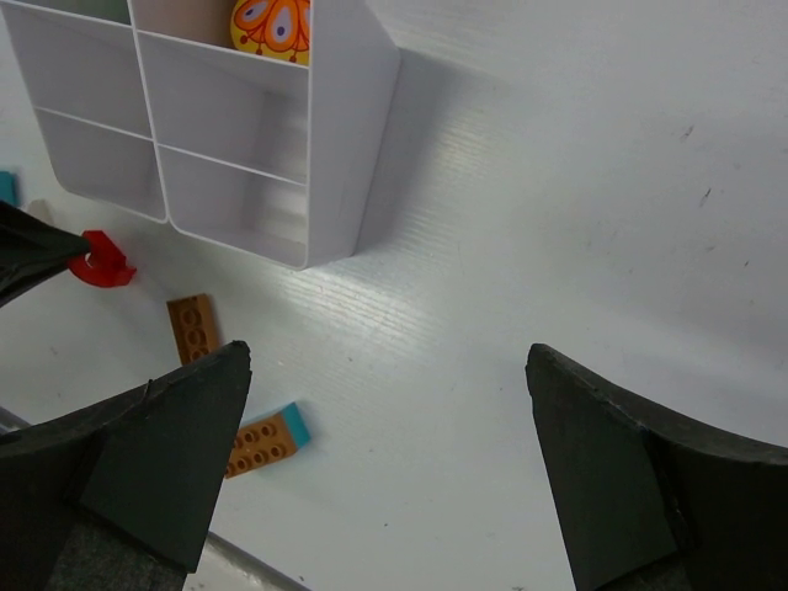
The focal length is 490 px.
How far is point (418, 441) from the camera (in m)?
0.338
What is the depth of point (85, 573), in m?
0.076
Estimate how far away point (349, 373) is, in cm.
34.7
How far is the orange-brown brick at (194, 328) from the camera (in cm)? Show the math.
True size ~ 3.6 cm
Endpoints: (174, 333), (217, 323)
Size in pixels = sqrt((217 - 174)**2 + (333 - 323)**2) = 44 px
Depth = focal length * true size / size in pixels = 490 * 3.6 / 44 = 40.1 cm
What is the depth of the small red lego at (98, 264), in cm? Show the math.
True size ~ 3.8 cm
Endpoints: (82, 281), (117, 246)
Size in pixels = sqrt((117 - 82)**2 + (281 - 246)**2) = 49 px
Depth = focal length * true size / size in pixels = 490 * 3.8 / 49 = 38.0 cm
